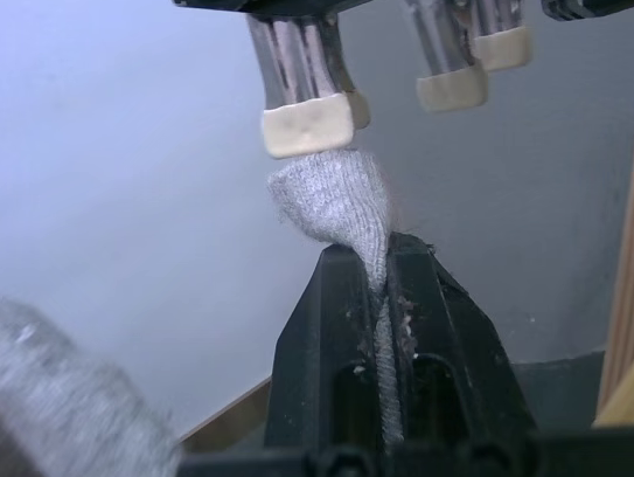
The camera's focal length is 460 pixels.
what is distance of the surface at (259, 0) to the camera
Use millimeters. 83 mm.
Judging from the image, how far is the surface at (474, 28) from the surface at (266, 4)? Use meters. I get 0.084 m.
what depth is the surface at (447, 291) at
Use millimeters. It's about 76 mm away.
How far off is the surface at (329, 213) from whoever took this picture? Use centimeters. The surface at (329, 213) sits about 9.4 cm away.
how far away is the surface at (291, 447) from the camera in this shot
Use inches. Close to 2.4 in.
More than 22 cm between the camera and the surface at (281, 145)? no
